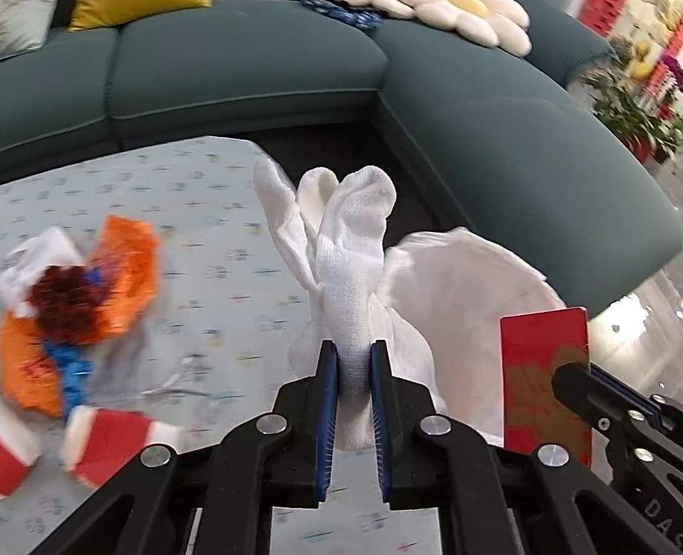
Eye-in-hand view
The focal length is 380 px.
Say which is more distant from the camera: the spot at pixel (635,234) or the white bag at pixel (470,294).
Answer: the spot at pixel (635,234)
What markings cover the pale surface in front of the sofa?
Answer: Small scattered dashes and motifs
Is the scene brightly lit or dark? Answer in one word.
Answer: Bright
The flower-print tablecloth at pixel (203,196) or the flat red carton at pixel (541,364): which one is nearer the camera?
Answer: the flat red carton
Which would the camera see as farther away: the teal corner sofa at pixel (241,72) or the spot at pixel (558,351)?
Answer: the teal corner sofa at pixel (241,72)
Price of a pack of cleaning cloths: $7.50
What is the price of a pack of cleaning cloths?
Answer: A pack of cleaning cloths costs $7.50.
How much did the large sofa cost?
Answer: The photo can't show what the sofa cost.
